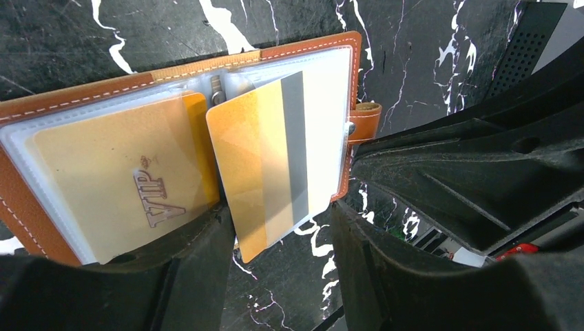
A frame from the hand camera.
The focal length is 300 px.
TCP-closest the tan credit card seen at (128, 160) or the card holder seen at (51, 122): The tan credit card
